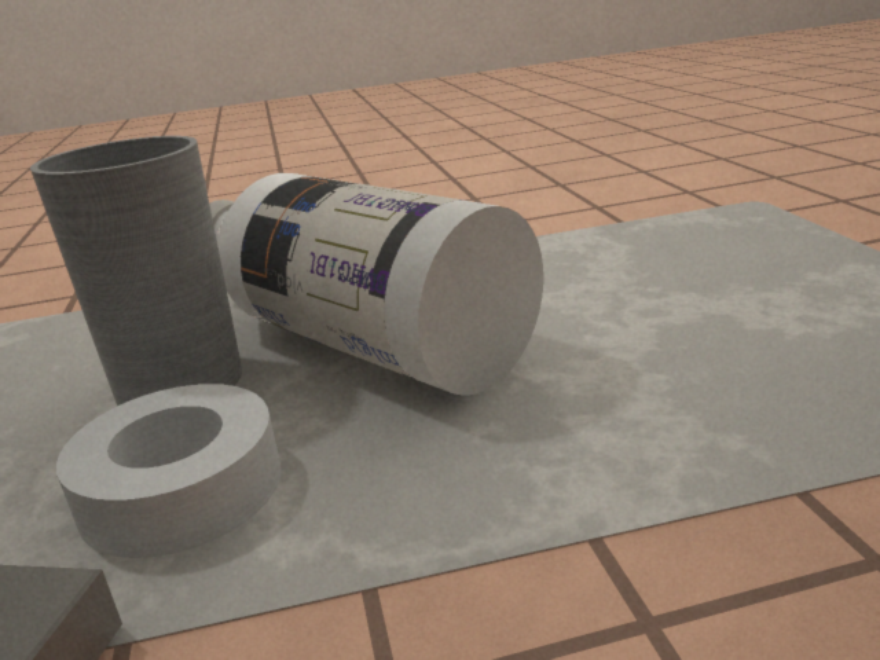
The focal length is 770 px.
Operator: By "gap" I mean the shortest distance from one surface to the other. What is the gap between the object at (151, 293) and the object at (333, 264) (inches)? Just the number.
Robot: 0.3
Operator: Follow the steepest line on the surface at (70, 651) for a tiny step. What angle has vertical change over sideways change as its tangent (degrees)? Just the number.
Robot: 90
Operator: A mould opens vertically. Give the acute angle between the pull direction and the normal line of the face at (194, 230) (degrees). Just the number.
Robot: 88
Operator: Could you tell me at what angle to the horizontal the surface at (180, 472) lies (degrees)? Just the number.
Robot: 0
